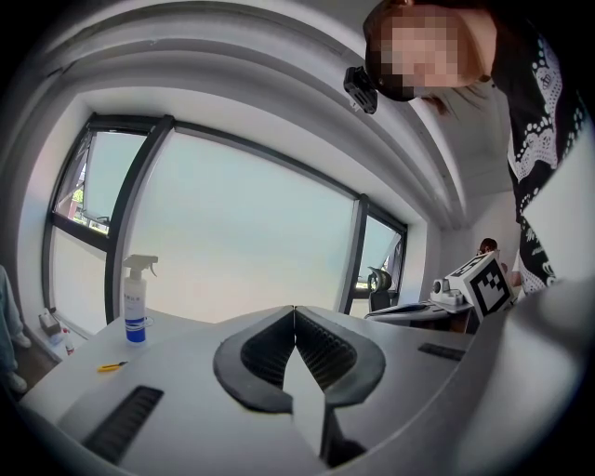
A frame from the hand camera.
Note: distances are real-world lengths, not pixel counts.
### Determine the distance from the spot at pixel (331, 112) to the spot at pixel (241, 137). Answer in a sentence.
The segment joining the spot at pixel (331, 112) and the spot at pixel (241, 137) has a length of 56.8 cm.

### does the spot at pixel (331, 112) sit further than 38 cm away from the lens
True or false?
True.

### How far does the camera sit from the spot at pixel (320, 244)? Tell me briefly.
The spot at pixel (320, 244) sits 102.6 cm from the camera.

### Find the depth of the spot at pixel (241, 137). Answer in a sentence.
The spot at pixel (241, 137) appears at a camera distance of 72.7 cm.

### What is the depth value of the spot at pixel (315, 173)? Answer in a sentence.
The spot at pixel (315, 173) is at a depth of 93.9 cm.

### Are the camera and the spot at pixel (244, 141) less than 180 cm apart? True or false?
True.

